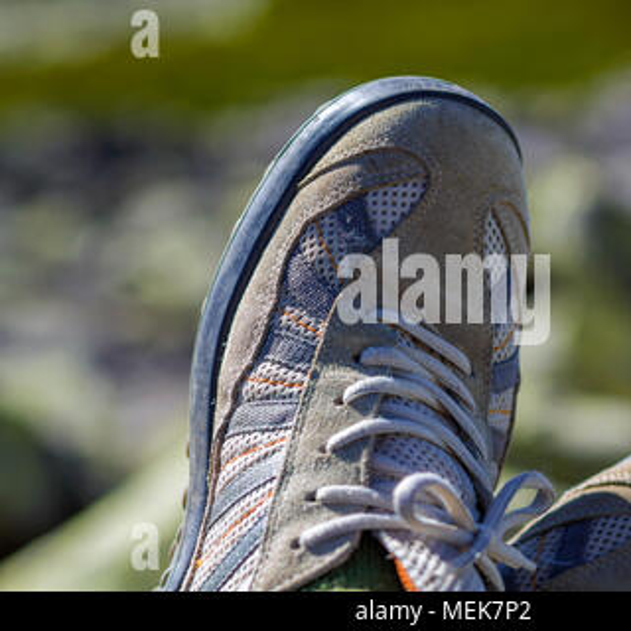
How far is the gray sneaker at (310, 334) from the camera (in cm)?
148.4
